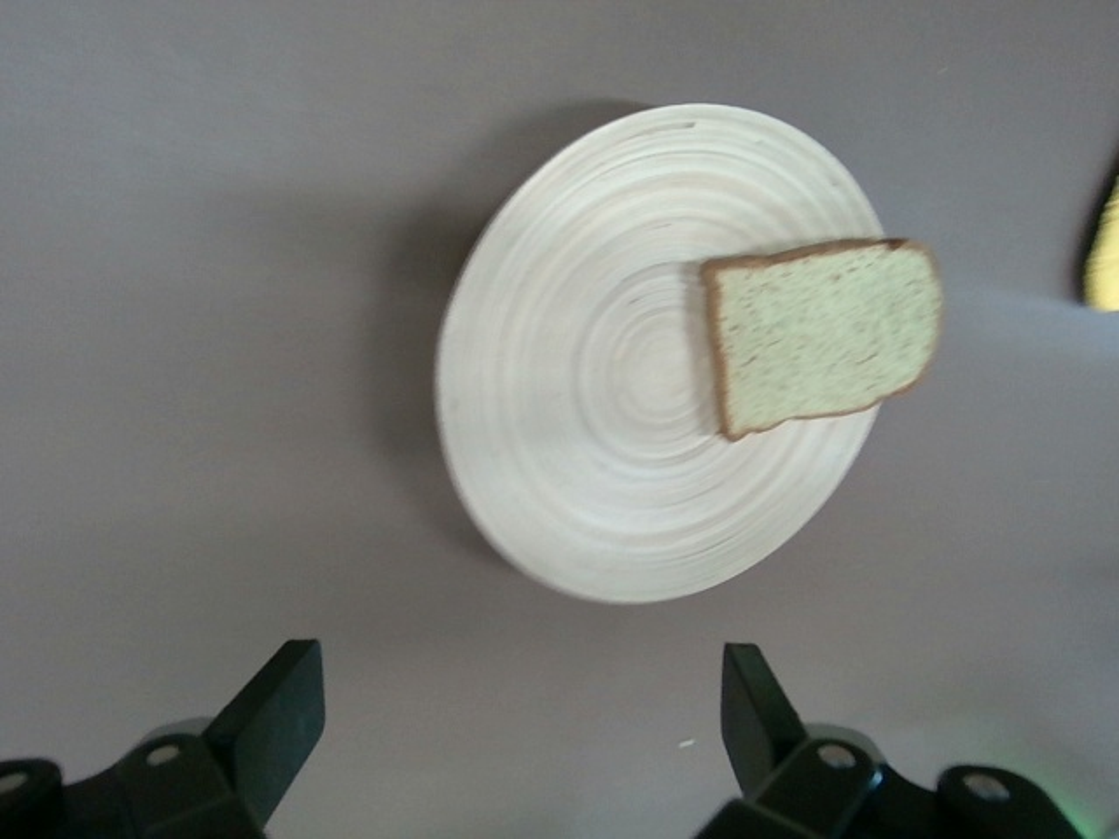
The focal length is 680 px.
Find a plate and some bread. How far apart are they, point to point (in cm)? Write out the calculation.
Plate: at (591, 464), depth ≈ 43.2 cm
Bread: at (826, 331), depth ≈ 42.2 cm
Gap across the image ≈ 16.8 cm
Depth gap = 43.2 - 42.2 = 1.0 cm
Distance = sqrt(gap across the image^2 + depth gap^2) = sqrt(16.8^2 + 1.0^2) = 16.8 cm
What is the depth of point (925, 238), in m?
0.488
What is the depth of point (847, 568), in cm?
57.4
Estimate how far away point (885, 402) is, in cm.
52.9
